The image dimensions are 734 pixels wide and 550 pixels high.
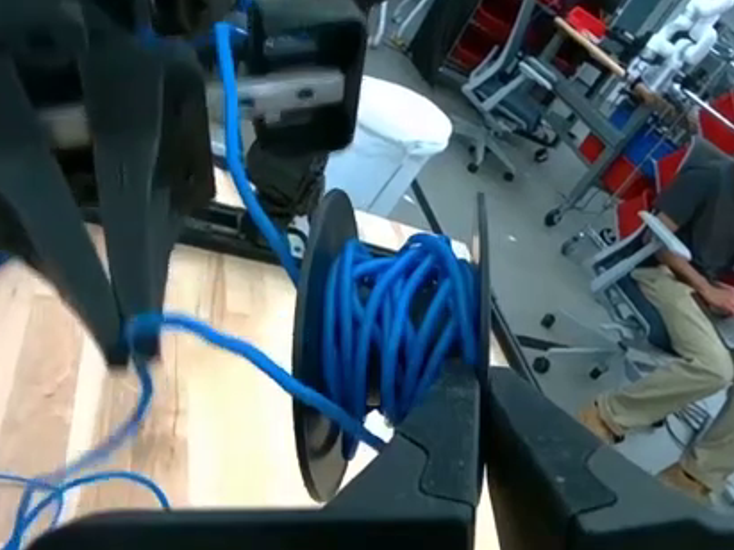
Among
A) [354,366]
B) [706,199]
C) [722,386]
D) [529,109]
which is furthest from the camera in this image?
[529,109]

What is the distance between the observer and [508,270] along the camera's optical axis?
2.857 metres

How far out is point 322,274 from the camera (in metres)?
0.123

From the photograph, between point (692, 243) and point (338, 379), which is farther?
point (692, 243)

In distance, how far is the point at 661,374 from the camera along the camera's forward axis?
193.2cm

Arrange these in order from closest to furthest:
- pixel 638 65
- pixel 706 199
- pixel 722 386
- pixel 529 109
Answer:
pixel 722 386
pixel 706 199
pixel 638 65
pixel 529 109

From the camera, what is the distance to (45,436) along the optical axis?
1.477ft

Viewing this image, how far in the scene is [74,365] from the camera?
1.657ft

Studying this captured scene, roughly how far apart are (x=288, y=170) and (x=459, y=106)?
352.9cm

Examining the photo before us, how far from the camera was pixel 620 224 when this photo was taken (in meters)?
3.207

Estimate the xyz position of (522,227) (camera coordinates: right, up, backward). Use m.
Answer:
(0.926, 0.280, -3.358)

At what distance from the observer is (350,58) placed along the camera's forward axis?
0.654ft

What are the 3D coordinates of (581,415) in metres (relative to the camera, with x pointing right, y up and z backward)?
(0.811, -0.529, -2.096)

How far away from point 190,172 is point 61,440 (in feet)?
1.216

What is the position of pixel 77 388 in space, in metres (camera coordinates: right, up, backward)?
(-0.233, -0.093, -0.491)

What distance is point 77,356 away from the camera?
1.687ft

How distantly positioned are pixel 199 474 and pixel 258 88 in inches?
14.84

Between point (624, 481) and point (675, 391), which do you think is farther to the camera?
point (675, 391)

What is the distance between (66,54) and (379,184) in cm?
186.8

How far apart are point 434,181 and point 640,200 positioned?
115.9 cm

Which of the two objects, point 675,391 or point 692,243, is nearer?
point 675,391

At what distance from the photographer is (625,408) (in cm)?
202.1

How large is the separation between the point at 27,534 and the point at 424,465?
429 millimetres
